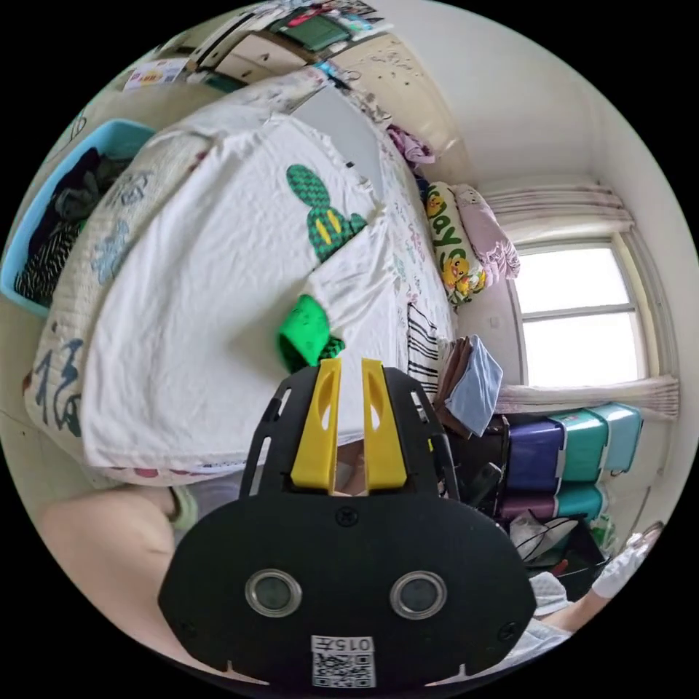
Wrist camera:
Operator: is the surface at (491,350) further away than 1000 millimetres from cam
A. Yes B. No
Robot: A
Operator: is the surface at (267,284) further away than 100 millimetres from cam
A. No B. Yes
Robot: B
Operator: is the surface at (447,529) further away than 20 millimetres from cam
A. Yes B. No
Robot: A
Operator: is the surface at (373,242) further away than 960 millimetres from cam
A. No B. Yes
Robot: A
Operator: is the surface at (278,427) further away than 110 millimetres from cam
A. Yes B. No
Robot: B
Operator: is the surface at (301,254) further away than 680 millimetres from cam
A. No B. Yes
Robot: A
